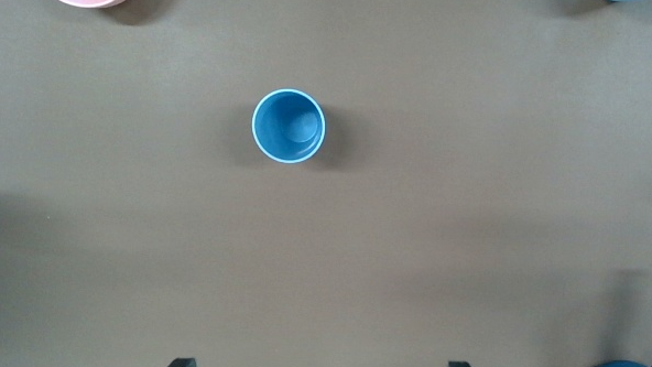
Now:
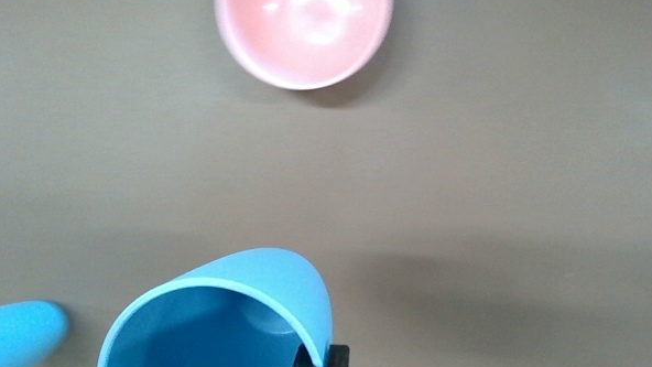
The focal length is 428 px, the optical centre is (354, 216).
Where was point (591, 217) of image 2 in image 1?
[327, 99]
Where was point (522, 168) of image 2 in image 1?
[273, 64]
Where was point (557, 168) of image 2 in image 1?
[298, 63]
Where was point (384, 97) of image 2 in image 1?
[167, 14]
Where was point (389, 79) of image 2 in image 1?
[169, 0]
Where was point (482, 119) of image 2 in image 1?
[241, 29]
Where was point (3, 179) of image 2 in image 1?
out of view
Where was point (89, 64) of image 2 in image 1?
out of view
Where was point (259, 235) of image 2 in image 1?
[90, 125]
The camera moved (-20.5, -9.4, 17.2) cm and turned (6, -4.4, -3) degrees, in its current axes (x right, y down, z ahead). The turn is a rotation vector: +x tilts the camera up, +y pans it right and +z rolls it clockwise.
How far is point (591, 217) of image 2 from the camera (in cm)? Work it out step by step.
Same point in image 1: (327, 99)
Lens distortion: small
Corrected for the turn = (327, 99) rotated by (-6, 4.4, 3) degrees = (365, 146)
Disparity in x = 365 - 591 = -226 px
Pixels from centre = 365 - 354 = 11 px
Depth = (focal length · move right - pixels from centre · move ahead) / disparity = (428 · (-20.5) - 11 · 17.2) / (-226) = (-8774 - 189.2) / (-226) = -8963.2 / (-226) = 39.7 cm
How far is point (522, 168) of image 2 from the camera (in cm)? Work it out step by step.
Same point in image 1: (273, 64)
Lens distortion: small
Corrected for the turn = (273, 64) rotated by (-6, 4.4, 3) degrees = (315, 111)
Disparity in x = 315 - 522 = -207 px
Pixels from centre = 315 - 354 = -39 px
Depth = (focal length · move right - pixels from centre · move ahead) / disparity = (428 · (-20.5) - (-39) · 17.2) / (-207) = (-8774 - (-670.8)) / (-207) = -8103.2 / (-207) = 39.1 cm
